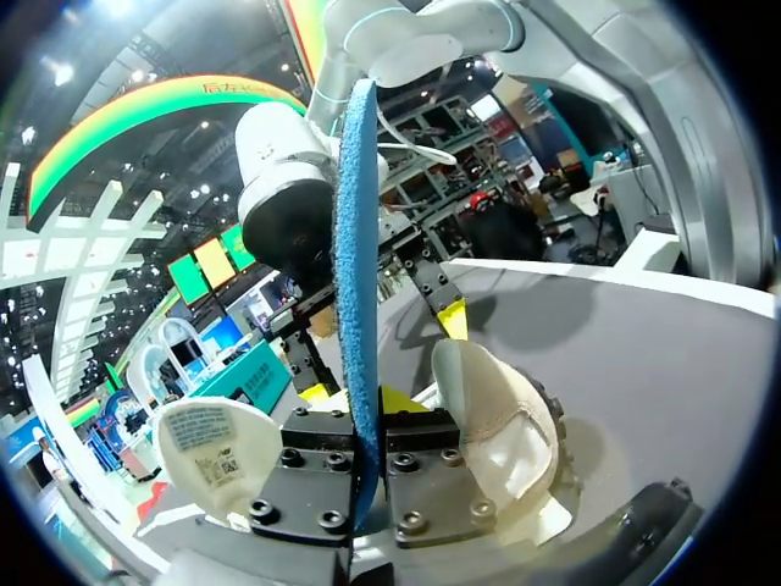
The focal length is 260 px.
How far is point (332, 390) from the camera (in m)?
0.163
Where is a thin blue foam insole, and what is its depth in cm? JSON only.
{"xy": [356, 221], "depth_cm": 7.1}
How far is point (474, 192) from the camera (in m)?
2.230
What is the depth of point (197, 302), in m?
6.057
